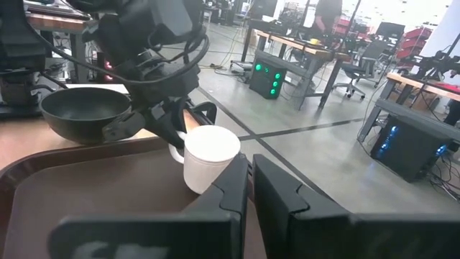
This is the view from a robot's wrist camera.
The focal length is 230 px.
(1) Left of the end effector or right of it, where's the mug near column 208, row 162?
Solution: Left
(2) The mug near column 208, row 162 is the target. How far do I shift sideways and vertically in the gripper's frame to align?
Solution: Left by 4.0 centimeters and down by 11.0 centimeters
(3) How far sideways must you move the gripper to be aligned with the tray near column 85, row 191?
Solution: Left by 22.4 centimeters
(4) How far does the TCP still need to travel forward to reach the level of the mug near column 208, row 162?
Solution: 20.7 centimeters
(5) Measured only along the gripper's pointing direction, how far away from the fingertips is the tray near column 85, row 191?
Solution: 19.4 centimeters
